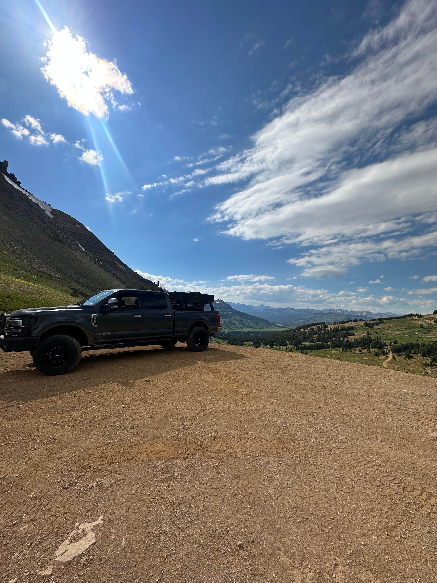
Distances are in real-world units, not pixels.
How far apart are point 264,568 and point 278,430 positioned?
238cm

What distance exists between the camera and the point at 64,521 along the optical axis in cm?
256

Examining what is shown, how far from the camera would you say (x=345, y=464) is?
143 inches

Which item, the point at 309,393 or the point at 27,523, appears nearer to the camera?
the point at 27,523

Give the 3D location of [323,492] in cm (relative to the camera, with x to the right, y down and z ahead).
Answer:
(134, 257, 309)

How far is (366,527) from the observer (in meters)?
2.62

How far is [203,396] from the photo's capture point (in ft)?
19.0

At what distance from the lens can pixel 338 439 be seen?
14.0 ft

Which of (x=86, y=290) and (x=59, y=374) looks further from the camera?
(x=86, y=290)

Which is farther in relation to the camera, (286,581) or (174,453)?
(174,453)

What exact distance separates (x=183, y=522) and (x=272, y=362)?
296 inches

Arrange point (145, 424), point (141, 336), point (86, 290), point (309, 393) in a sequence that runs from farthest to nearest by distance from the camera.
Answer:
1. point (86, 290)
2. point (141, 336)
3. point (309, 393)
4. point (145, 424)

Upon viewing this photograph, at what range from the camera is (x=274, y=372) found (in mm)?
8242

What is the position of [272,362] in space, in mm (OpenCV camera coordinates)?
(2147, 2844, 9633)

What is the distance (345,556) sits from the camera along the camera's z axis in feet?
7.55

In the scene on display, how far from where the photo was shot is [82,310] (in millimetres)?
7586

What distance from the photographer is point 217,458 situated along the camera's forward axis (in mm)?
3633

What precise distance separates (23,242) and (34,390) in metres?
76.6

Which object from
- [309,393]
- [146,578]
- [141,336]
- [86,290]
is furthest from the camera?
[86,290]

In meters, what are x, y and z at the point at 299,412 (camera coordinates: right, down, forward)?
(1.75, 2.62, 5.24)

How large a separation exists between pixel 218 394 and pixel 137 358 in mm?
4380

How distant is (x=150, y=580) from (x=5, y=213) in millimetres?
96067

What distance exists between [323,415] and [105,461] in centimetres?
422
